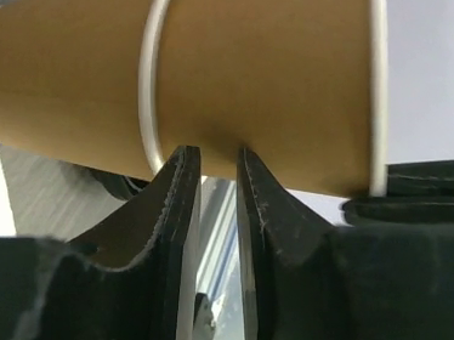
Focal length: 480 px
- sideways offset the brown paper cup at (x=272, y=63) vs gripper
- 1.6 cm right
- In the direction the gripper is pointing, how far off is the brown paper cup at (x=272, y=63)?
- Around 0.9 cm
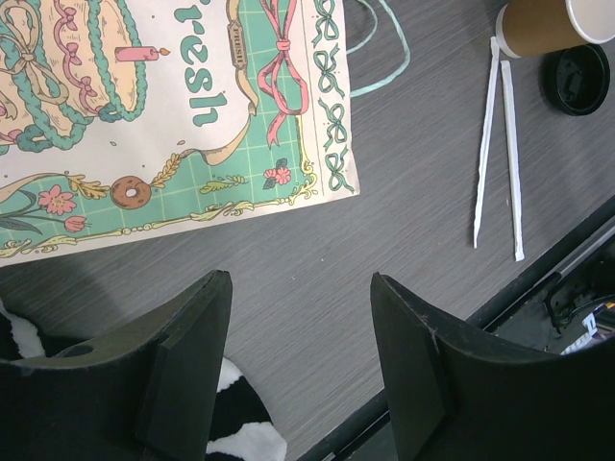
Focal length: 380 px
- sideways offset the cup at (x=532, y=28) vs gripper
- 23.5 cm right
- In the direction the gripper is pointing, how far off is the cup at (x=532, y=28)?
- Around 32.1 cm
